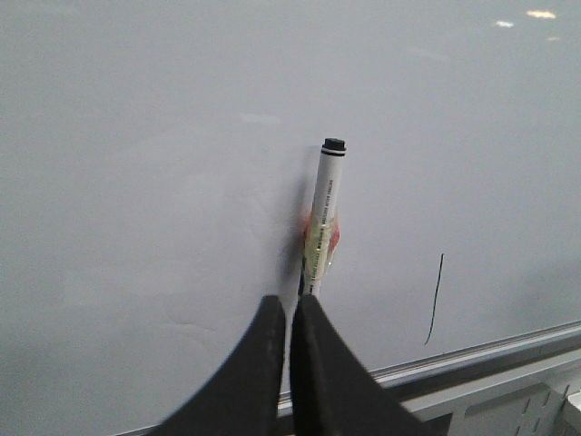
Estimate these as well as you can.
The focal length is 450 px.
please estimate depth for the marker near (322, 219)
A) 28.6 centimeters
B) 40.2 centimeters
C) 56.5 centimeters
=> A
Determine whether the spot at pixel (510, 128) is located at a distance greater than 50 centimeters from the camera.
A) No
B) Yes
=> A
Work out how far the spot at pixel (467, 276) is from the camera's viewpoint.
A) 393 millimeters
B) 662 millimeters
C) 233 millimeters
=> A
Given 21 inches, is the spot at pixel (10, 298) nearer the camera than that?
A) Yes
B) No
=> A
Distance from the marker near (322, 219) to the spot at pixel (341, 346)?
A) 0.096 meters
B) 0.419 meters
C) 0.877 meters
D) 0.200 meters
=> D
